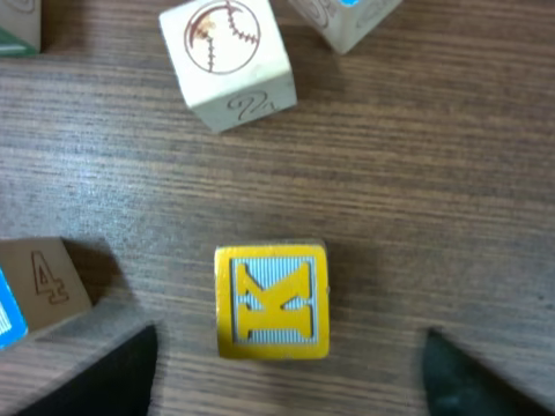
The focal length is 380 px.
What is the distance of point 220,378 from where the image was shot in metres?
0.130

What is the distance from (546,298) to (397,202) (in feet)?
0.190

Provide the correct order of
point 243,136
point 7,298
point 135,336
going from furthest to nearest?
point 243,136 → point 7,298 → point 135,336

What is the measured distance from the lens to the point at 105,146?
13.7 cm

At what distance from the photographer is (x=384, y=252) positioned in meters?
0.126

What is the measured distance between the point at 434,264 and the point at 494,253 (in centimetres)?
2.0

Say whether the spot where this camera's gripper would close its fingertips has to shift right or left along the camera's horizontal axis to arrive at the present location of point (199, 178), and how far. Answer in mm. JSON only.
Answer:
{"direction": "left", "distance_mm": 30}

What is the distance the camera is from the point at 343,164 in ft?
0.420

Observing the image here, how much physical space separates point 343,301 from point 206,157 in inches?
2.71

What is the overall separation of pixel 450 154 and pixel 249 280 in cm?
8.0

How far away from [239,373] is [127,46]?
0.405 feet

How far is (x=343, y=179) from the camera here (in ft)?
0.419

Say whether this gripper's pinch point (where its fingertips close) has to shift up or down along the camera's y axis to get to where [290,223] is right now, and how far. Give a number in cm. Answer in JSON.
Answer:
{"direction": "up", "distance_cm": 2.9}

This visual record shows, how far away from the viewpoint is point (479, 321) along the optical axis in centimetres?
12.1

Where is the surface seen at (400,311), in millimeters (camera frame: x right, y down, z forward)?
(41, 35, 124)

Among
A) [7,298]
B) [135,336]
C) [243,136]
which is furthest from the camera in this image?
[243,136]

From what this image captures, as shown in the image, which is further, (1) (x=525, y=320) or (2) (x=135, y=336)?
(1) (x=525, y=320)

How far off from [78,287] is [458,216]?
133 mm

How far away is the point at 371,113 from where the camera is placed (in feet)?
0.419

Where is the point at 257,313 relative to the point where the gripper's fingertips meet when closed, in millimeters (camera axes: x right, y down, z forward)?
(-8, -7, 3)

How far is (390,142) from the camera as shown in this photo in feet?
0.415

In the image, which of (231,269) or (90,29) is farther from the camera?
(90,29)

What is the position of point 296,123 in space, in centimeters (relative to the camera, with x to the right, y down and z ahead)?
(0.7, -3.0, 13.0)

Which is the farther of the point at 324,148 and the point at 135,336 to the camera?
the point at 324,148

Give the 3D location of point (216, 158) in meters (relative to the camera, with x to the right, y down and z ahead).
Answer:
(-0.021, -0.017, 0.133)

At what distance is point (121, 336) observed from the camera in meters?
0.134

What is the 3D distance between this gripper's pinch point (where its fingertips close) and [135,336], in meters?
0.037
